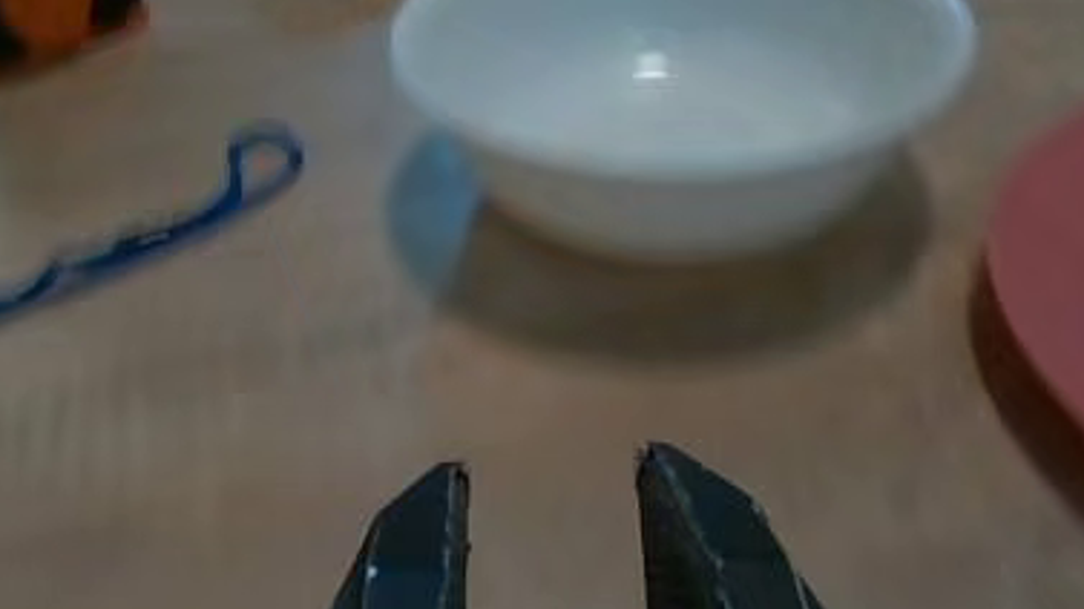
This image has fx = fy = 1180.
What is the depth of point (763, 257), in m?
0.321
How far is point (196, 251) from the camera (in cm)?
34.7
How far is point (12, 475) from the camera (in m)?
0.280
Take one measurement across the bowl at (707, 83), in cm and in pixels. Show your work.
Actual span ≈ 14.4 cm
Edges: (398, 83), (964, 83)
Apparent span = 964 - 398 = 566 px
